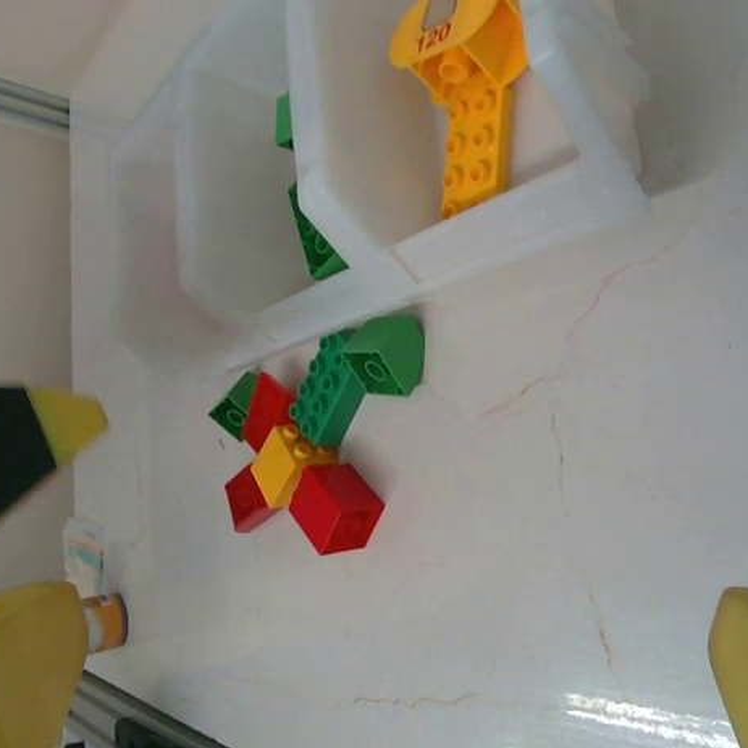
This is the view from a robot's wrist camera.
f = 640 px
Question: the green brick seen at 383,354 or the yellow lego seen at 286,453 closer to fingers
Answer: the green brick

Question: Along the approach direction, how far must the gripper still advance to reach the red lego seen at 336,509?
Answer: about 0.199 metres

Question: To center the gripper on the red lego seen at 336,509, go left or right?
Answer: left

